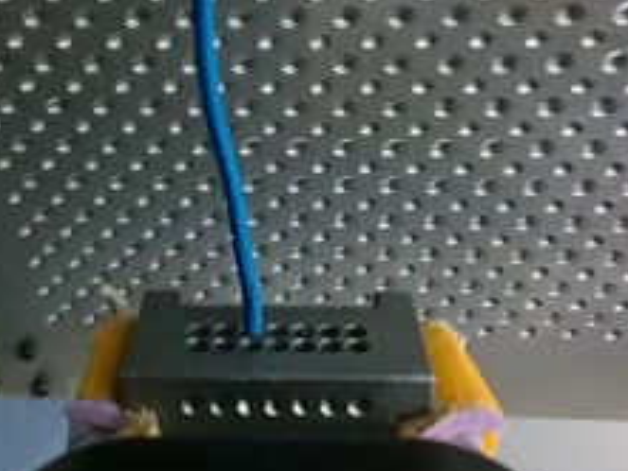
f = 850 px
(1) What distance is the perforated metal worktop at (586, 112) from the camera at?
Solution: Roughly 0.344m.
(2) What distance is the surface at (58, 200) from the camera at?
Solution: Roughly 0.391m.
(3) What distance is the surface at (501, 373) from the camera at?
Solution: Roughly 0.452m.
(4) What distance is the surface at (464, 83) from the camera at?
Solution: Roughly 0.338m.
(5) What distance is the surface at (41, 171) from the camera at?
Solution: Roughly 0.377m.
(6) What distance is the surface at (265, 171) from the camera at?
Solution: Roughly 0.371m.
(7) Find the real distance, not the image one, between the perforated metal worktop at (586, 112) and the surface at (98, 58).
Solution: roughly 0.196m
